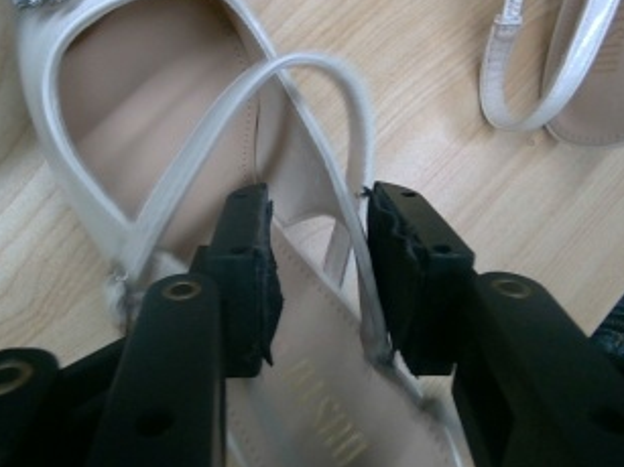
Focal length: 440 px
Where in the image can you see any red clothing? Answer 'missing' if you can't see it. missing
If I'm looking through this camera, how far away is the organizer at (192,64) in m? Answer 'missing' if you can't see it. missing
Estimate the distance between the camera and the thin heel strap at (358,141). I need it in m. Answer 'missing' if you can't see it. ~0.177 m
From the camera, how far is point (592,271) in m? ~0.217 m
